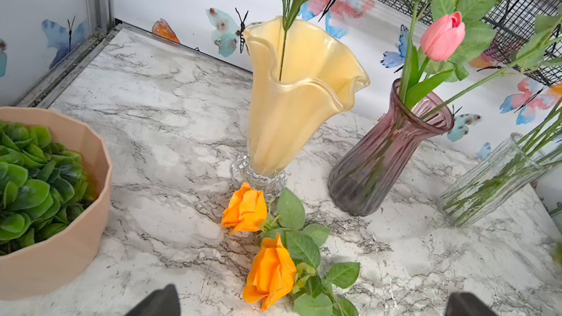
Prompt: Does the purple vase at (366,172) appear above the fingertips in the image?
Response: Yes.

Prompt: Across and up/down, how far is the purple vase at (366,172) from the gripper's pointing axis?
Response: Right: 8.4 cm / down: 15.3 cm.

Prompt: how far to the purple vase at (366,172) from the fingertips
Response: 35.9 cm.

